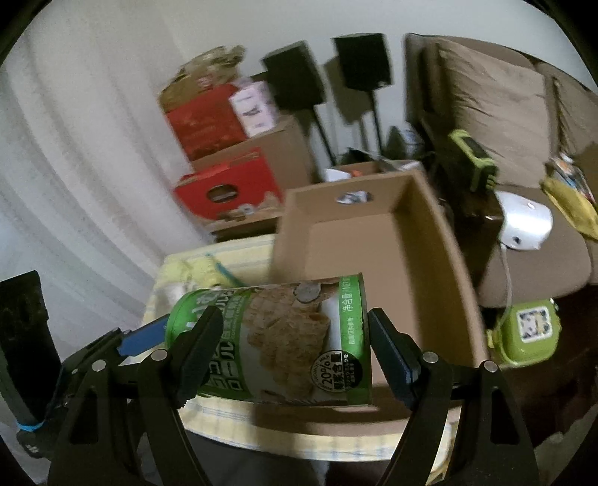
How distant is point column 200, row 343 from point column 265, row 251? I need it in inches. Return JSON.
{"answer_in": 14.7}

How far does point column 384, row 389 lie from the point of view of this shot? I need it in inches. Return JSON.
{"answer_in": 8.1}

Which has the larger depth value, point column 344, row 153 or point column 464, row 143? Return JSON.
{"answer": "point column 344, row 153"}

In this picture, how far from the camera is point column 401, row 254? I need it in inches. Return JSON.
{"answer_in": 13.6}

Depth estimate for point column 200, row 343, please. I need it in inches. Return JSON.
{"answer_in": 3.3}

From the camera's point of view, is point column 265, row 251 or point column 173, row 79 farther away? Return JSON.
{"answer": "point column 173, row 79"}

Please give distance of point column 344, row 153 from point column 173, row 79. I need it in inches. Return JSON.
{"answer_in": 33.3}

